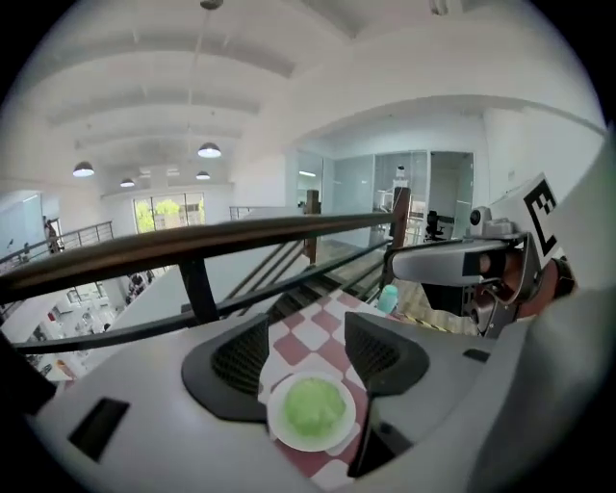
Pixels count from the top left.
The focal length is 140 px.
Prompt: what is distance of pixel (352,268) to the camera
Give it in m. Return JSON.
Response: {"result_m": 2.77}

Prompt: What's the distance from my viewpoint to pixel (353,188)? Give it in m. Return JSON.
Response: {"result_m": 3.85}

Prompt: what depth is pixel (337,172) at
Give it in m. Return JSON.
Response: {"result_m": 4.09}

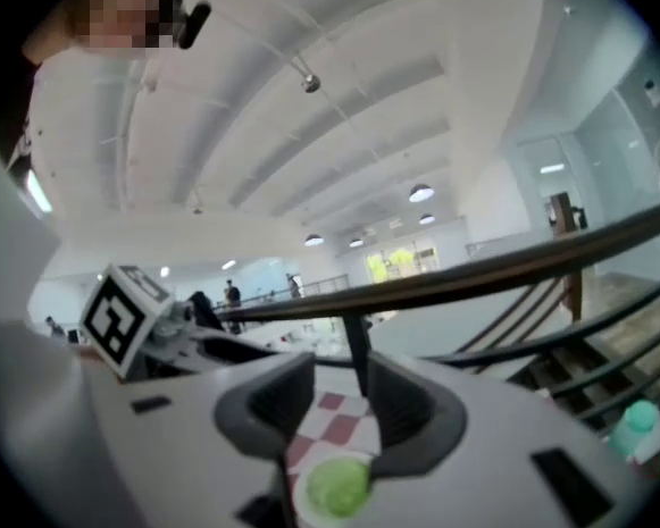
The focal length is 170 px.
Prompt: what is distance of pixel (318,202) to the camera
Give it in m. Return JSON.
Response: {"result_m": 5.56}

Prompt: What's the distance from my viewpoint to pixel (361,416)? Give it in m. Return JSON.
Response: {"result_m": 0.31}

Prompt: what depth is pixel (402,136) at
Give it in m. Return JSON.
Response: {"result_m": 3.27}

